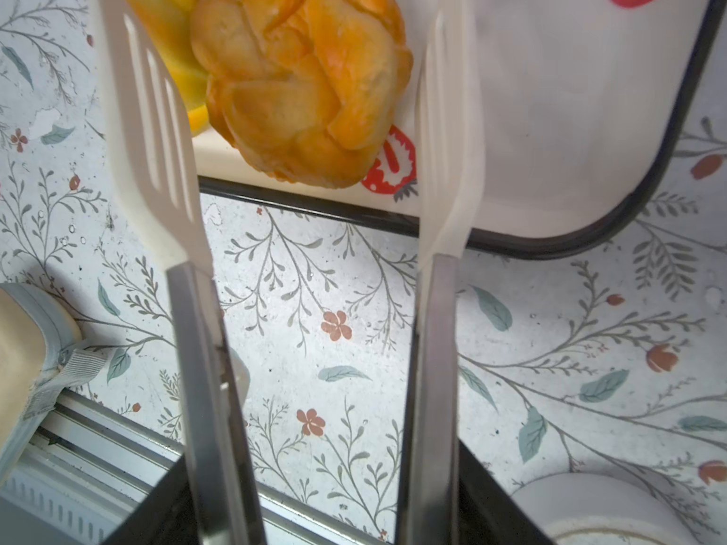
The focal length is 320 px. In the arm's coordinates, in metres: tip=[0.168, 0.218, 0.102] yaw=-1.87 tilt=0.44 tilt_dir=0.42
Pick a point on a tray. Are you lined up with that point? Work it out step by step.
Tray: pixel (593, 58)
Going straight down, the gripper lands at: (372, 333)
Error right in the picture ≈ 0.091 m
Error up in the picture ≈ 0.122 m
Picture right, in the arm's axes = (cos(yaw), sin(yaw)) = (cos(-1.87), sin(-1.87)) = (-0.295, -0.956)
Picture up, in the arm's axes = (-sin(yaw), cos(yaw)) = (0.956, -0.295)
Move = error right × picture right + error up × picture up = 0.091 × (-0.295, -0.956) + 0.122 × (0.956, -0.295) = (0.090, -0.123) m
Target = tip + move = (0.168, 0.218) + (0.090, -0.123) = (0.258, 0.095) m
Length of the move = √(0.090² + (-0.123)²) = 0.152 m
Lined up (within 0.02 m)? 0.152 ≥ 0.02, so no
